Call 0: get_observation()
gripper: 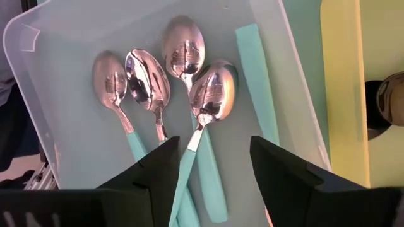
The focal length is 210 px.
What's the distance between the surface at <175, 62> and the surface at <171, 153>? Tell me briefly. Around 11.2 centimetres.
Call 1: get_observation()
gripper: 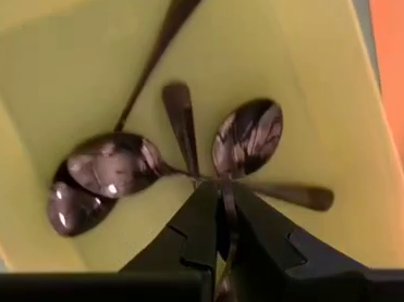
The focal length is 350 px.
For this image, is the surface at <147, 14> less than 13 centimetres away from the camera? no
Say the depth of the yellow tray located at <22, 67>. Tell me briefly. Estimated at 19.2 centimetres.
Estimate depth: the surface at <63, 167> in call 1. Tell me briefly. It's about 19.2 centimetres away.
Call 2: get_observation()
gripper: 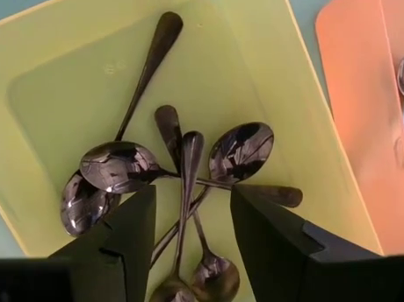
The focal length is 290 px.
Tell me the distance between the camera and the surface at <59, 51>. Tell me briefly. 18.5 centimetres.
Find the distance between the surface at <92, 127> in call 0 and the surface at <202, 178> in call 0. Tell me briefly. Around 12.2 centimetres.
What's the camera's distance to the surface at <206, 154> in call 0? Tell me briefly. Its depth is about 18.2 centimetres.
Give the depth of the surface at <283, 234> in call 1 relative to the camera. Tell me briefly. Close to 7.3 centimetres.
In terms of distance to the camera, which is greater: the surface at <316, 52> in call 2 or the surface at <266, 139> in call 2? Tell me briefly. Probably the surface at <316, 52> in call 2.
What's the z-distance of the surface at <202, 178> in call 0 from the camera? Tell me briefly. The surface at <202, 178> in call 0 sits about 18.5 centimetres away.
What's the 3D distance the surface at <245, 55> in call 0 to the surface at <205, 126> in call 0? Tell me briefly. Roughly 6.7 centimetres in a straight line.
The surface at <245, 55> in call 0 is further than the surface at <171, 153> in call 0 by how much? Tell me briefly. by 8.2 centimetres
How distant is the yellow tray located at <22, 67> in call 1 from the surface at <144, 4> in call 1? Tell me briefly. Looks like 7.7 centimetres.
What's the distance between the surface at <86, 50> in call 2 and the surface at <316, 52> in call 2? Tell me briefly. Around 17.8 centimetres.
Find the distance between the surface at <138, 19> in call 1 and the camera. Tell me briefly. It's roughly 20.2 centimetres from the lens.
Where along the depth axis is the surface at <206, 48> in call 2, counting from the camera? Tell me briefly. That's 21.4 centimetres.
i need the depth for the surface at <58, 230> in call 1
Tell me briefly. 18.8 centimetres or so.
